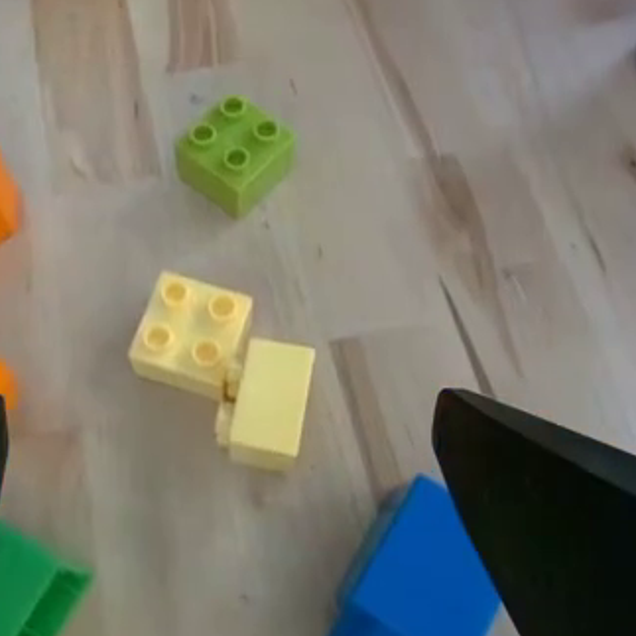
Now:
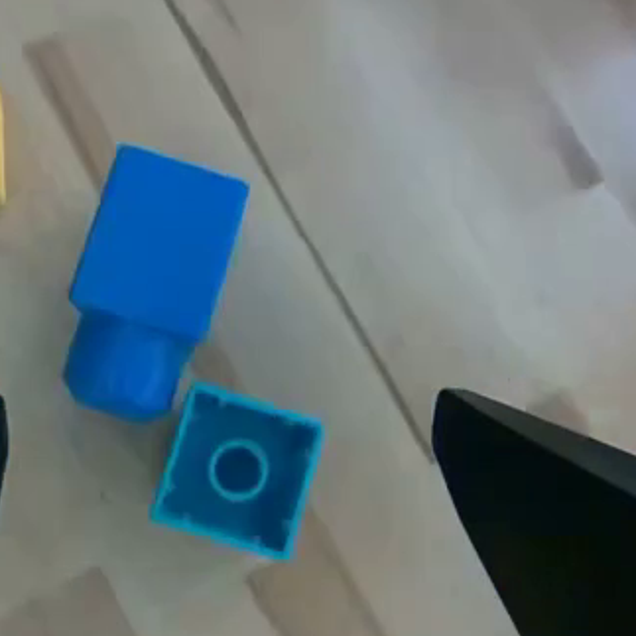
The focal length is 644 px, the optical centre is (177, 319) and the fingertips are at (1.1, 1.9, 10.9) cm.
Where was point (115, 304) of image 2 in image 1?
[387, 614]
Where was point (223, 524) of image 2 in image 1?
out of view
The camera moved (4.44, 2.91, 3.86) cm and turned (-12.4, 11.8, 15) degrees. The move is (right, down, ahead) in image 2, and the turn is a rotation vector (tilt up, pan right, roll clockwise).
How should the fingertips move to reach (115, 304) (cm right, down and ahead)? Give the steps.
Same point in image 1: (387, 614)
Lens distortion: small
With the camera's turn undone = (387, 614) rotated by (12.4, -11.8, -15) degrees = (284, 409)
Parallax in x = 284 − 115 = 169 px
Pixels from centre = 284 − 177 = 107 px
Depth = (focal length × move right − pixels from centre × move ahead) ÷ parallax = (644 × 4.44 − 107 × 3.86) ÷ 169 = (2859.36 − 413.02) ÷ 169 = 2446.34 ÷ 169 = 14.5 cm
Right of the camera = (x − centre x) × depth ÷ focal length = (115 − 177) × 14.5 ÷ 644 = -1.4 cm
Down from the camera = (y − centre y) × depth ÷ focal length = (304 − 319) × 14.5 ÷ 644 = -0.3 cm
From the fingertips = (right, down, depth) − fingertips = (-1.4, -0.3, 14.5) − (1.1, 1.9, 10.9) = (-2.5, -2.2, 3.6) cm
Would closing now pinch that exact spot? no
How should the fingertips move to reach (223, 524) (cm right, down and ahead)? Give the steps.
Same point in image 1: out of view, so can't triangulate
Depth ≈ 14.4 cm
Right of the camera = (x − centre x) × depth ÷ focal length = (223 − 177) × 14.4 ÷ 644 = 1.0 cm
Down from the camera = (y − centre y) × depth ÷ focal length = (524 − 319) × 14.4 ÷ 644 = 4.6 cm
From the fingertips = (right, down, depth) − fingertips = (1.0, 4.6, 14.4) − (1.1, 1.9, 10.9) = (-0.1, 2.7, 3.5) cm
Would closing now pinch that exact spot? no
